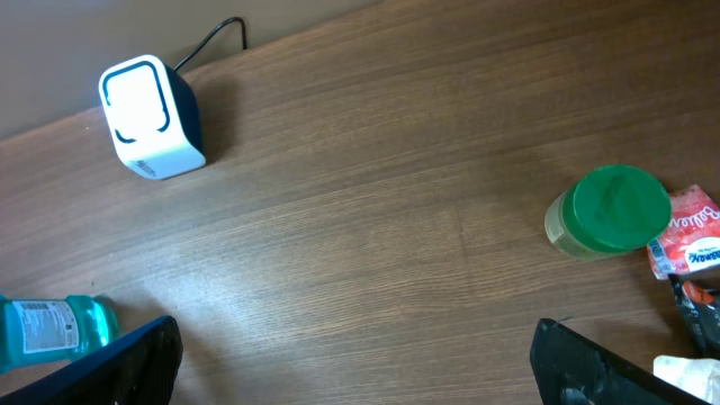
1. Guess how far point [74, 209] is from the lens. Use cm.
That's 49 cm.
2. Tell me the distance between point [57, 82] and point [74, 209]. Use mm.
Best guess: 175 mm.
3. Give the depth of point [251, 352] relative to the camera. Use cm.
Approximately 39 cm.
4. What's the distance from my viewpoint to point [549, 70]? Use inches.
About 16 in.
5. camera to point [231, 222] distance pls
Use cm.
Point [231, 222] sits about 44 cm away.
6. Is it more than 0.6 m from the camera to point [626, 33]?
No
